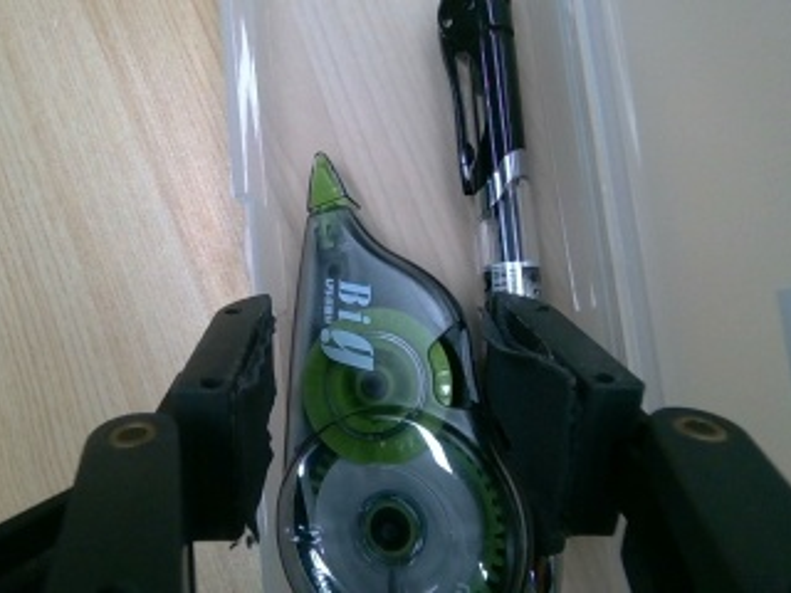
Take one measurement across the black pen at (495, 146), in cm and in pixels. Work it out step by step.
Real size ≈ 1.3 cm
Edges: (460, 151), (521, 144)
Apparent size = √((521 - 460)² + (151 - 144)²) = 61 px
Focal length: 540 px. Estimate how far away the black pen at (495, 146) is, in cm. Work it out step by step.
Depth = focal length × real size / apparent size = 540 × 1.3 / 61 = 11.5 cm
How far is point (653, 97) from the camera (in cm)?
11.9
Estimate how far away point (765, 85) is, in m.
0.116
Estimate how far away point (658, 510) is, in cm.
5.9
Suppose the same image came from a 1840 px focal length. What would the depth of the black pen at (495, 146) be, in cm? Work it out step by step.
Depth = focal length × real size / apparent size = 1840 × 1.3 / 61 = 39.2 cm
